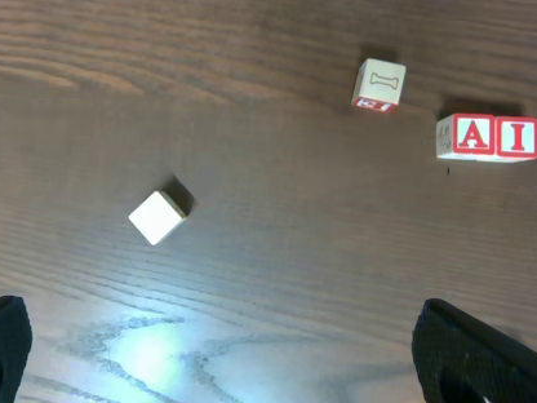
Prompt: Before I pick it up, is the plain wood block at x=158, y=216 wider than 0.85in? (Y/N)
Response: Y.

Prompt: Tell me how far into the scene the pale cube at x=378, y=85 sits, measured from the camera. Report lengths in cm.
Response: Roughly 31.1cm.

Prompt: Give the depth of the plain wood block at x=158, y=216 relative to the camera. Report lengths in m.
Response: Roughly 0.320m.

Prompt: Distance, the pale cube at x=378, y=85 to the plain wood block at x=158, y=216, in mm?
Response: Roughly 192mm.

